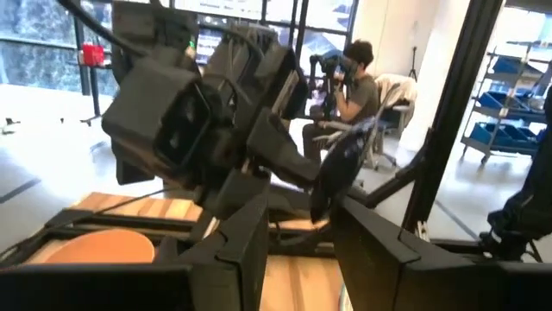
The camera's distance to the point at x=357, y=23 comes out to 407 cm.
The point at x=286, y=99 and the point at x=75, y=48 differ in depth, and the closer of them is the point at x=286, y=99.
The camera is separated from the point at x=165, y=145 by 15 cm.
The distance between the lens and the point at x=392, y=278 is 6 cm.
